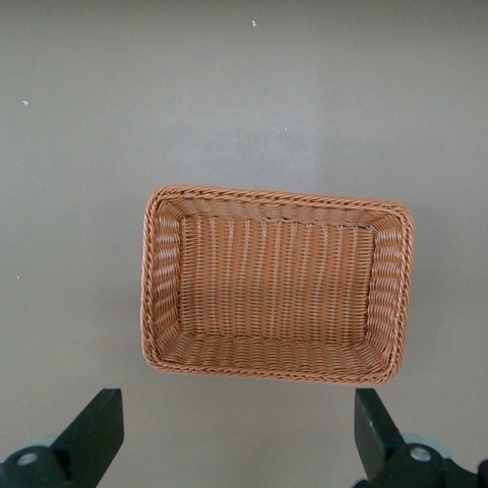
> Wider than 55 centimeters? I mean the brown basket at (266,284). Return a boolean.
False
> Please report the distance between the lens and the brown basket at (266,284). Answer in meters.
0.563
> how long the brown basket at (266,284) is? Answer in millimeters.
337
